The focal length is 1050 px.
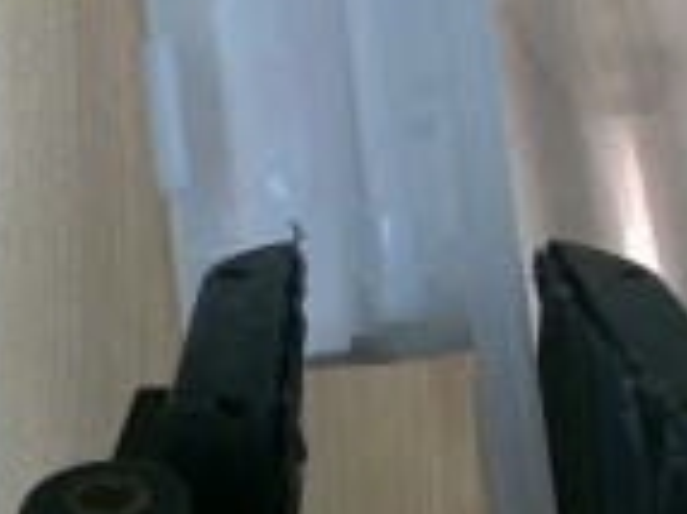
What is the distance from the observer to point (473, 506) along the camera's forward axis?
177 millimetres

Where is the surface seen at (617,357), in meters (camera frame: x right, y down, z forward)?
(0.021, 0.008, 0.079)

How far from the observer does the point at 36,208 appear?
186 millimetres

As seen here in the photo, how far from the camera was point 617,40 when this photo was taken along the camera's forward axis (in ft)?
0.595

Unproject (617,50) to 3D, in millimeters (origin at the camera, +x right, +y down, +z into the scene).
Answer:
(47, -36, 181)

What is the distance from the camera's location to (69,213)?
18.5cm

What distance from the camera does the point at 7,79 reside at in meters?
0.188

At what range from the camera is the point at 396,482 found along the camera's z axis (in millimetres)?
178

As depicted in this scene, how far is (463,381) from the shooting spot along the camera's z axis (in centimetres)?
17.9

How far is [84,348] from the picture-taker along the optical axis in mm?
183

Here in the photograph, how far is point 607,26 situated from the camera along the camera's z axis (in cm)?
18.2

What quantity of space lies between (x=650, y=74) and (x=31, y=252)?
0.370 feet

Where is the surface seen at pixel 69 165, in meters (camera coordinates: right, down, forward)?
(-0.049, -0.016, 0.186)

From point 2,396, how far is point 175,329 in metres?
0.033
